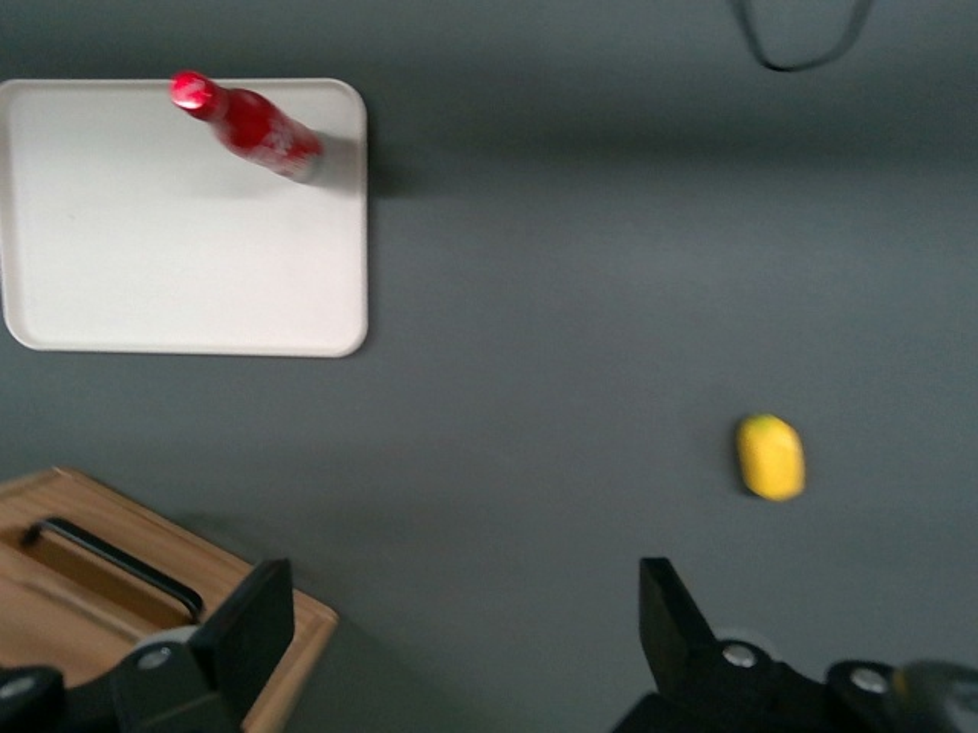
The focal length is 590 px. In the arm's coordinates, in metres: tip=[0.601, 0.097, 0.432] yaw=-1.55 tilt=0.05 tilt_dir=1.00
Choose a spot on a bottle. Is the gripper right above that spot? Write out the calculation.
Bottle: at (252, 129)
Where the gripper would land: (509, 377)
Gap right in the image ~ -0.188 m
Gap up in the image ~ 0.209 m
Image right, in the arm's axes = (cos(yaw), sin(yaw)) = (cos(-1.55), sin(-1.55)) = (0.021, -1.000)
Image up, in the arm's axes = (-sin(yaw), cos(yaw)) = (1.000, 0.021)
Move = gap right * image right + gap up * image up = -0.188 * (0.021, -1.000) + 0.209 * (1.000, 0.021) = (0.205, 0.192) m
Goal = tip + move = (0.601, 0.097) + (0.205, 0.192) = (0.806, 0.289) m
Distance to move = sqrt(0.205**2 + 0.192**2) = 0.281 m
Lined up (within 0.02 m)? 0.281 >= 0.02, so no
